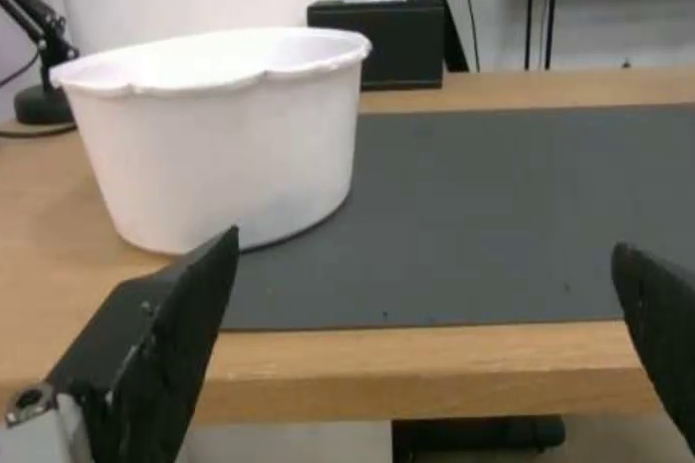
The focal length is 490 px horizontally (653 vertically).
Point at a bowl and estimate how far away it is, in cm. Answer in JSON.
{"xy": [211, 131], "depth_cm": 29.7}
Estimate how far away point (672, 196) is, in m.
0.398
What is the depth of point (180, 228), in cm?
32.9
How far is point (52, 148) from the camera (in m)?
0.562
